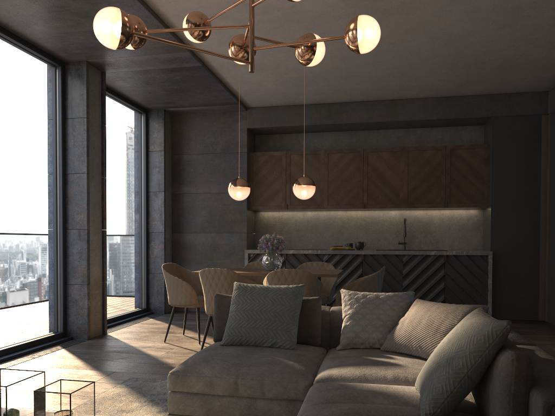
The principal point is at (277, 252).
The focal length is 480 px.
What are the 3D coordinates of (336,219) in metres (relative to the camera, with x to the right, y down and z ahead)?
(0.90, -0.49, 7.33)

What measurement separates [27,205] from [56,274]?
0.82 meters

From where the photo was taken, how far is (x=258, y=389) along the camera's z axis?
2.63 metres

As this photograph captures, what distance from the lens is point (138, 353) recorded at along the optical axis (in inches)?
180

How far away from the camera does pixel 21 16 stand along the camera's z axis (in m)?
4.12

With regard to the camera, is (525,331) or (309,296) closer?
(309,296)

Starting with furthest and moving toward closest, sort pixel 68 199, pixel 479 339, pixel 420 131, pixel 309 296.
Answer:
pixel 420 131, pixel 68 199, pixel 309 296, pixel 479 339

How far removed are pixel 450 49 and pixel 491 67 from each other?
0.82 m

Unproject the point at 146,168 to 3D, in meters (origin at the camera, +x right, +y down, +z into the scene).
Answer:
(-1.92, -1.22, 7.01)

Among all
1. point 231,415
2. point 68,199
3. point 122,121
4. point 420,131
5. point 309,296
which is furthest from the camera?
point 420,131

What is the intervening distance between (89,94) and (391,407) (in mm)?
4746

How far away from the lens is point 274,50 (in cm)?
495

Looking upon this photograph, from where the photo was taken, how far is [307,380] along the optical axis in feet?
8.55

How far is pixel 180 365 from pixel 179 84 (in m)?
4.16

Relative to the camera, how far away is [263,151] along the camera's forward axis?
754 centimetres

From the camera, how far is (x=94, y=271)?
534 cm

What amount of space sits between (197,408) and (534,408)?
5.80ft

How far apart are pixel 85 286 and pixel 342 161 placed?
389 centimetres

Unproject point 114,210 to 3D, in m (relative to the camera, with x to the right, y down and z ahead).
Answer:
(-2.13, -0.54, 6.24)

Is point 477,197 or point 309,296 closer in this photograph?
point 309,296

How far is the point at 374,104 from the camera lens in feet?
22.0

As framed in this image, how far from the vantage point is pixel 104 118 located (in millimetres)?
5477

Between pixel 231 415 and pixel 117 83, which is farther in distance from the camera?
pixel 117 83
